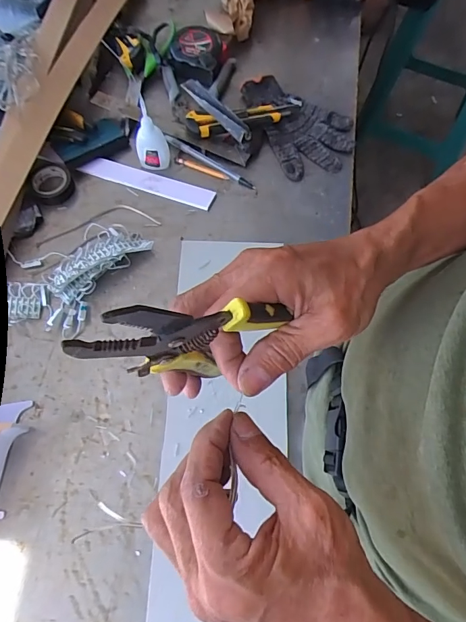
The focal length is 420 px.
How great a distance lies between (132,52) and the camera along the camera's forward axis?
0.659 meters

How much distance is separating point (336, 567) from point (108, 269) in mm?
451

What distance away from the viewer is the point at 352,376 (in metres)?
0.313

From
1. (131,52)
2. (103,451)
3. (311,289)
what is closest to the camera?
(311,289)

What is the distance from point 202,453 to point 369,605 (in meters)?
0.101

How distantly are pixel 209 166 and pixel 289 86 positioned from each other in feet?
0.659

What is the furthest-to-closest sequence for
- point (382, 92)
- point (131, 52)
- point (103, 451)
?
1. point (382, 92)
2. point (131, 52)
3. point (103, 451)

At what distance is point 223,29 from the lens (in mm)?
669

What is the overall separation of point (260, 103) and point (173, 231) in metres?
0.249

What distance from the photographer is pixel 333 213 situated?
592mm

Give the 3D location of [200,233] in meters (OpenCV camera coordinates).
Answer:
(-0.045, -0.106, 0.575)

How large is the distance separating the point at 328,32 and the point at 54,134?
50.2 centimetres

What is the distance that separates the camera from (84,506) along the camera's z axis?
1.471 feet

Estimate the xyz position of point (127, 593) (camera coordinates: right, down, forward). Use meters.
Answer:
(-0.105, 0.281, 0.419)

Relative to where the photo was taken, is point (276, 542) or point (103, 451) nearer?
point (276, 542)

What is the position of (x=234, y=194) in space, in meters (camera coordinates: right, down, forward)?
(0.002, -0.167, 0.605)

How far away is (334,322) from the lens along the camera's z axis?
22.8 centimetres

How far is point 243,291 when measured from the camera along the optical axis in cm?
22.7

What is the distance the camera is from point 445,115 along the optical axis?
1588 millimetres

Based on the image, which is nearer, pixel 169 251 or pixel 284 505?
pixel 284 505

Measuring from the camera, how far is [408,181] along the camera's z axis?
63.62 inches

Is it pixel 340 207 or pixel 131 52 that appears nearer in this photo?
pixel 340 207

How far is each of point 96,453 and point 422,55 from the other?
2227 mm
